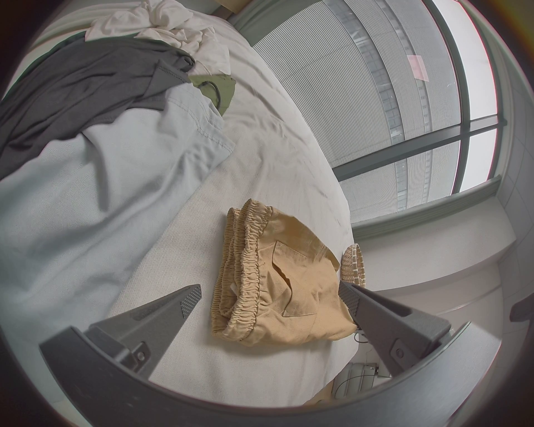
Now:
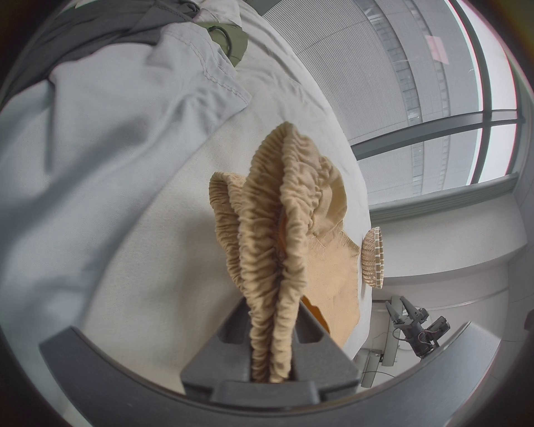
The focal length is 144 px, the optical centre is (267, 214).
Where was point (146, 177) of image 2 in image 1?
[164, 215]
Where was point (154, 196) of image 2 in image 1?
[168, 225]
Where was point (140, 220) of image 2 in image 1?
[158, 240]
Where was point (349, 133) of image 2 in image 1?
[333, 155]
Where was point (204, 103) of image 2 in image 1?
[198, 158]
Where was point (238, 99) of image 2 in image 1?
[224, 149]
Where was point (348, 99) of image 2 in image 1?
[331, 124]
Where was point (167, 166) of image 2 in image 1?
[176, 207]
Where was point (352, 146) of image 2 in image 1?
[335, 168]
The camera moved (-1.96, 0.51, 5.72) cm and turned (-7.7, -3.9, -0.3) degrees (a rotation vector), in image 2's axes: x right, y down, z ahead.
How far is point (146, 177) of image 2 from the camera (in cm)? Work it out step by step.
Same point in image 1: (164, 215)
Lens distortion: too large to triangulate
Depth ≈ 6.6 cm
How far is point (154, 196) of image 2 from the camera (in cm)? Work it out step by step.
Same point in image 1: (168, 225)
Lens distortion: too large to triangulate
Depth ≈ 7.6 cm
